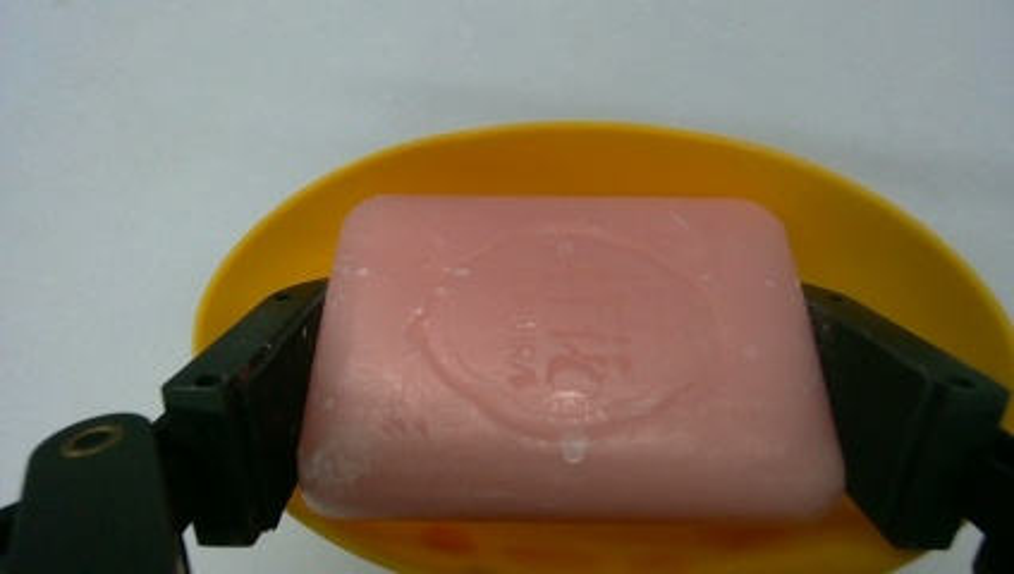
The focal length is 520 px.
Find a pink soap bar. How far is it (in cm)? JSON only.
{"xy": [567, 367], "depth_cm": 7.1}
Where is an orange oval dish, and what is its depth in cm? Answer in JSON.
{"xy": [857, 240], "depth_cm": 8.6}
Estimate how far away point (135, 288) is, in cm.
16.1
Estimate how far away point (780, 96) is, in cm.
14.7
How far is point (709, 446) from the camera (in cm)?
6.7
